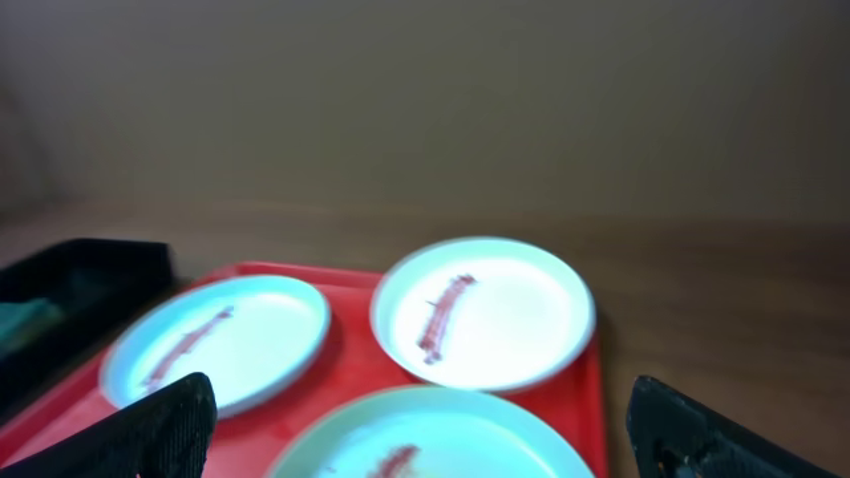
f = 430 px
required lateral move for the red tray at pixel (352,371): left
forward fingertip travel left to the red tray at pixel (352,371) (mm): 200
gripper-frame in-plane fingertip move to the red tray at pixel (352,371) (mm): 57 left, then 172 down
